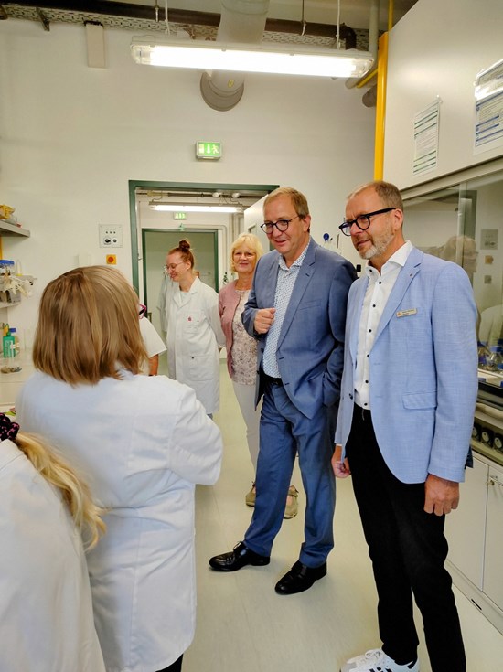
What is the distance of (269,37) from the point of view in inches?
148

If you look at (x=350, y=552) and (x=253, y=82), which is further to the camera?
(x=253, y=82)

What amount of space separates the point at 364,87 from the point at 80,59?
2.46 meters

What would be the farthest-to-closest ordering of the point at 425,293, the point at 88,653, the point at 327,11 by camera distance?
the point at 327,11 → the point at 425,293 → the point at 88,653

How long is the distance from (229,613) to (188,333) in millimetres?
1708

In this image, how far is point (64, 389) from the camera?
95cm

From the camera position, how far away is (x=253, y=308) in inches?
81.7

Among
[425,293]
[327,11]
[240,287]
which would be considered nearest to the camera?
[425,293]

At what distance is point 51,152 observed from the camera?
3.59 meters

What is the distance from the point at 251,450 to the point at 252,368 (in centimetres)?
53

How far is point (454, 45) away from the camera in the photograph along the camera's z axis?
1894mm

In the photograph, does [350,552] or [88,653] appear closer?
[88,653]

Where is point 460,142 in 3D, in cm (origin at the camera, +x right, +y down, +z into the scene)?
(90, -84, 186)

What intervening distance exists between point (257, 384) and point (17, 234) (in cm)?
265

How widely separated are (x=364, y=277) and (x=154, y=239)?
757 centimetres

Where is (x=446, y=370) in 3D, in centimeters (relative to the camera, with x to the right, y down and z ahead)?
(53, 10, 118)

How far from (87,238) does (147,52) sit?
5.67ft

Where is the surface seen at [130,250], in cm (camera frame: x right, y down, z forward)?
(-107, -76, 380)

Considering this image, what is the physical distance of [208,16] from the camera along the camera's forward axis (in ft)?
10.8

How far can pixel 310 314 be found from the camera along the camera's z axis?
5.89ft

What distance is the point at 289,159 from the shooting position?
3.98 m

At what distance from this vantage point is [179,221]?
7648 mm

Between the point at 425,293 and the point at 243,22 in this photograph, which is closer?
the point at 425,293
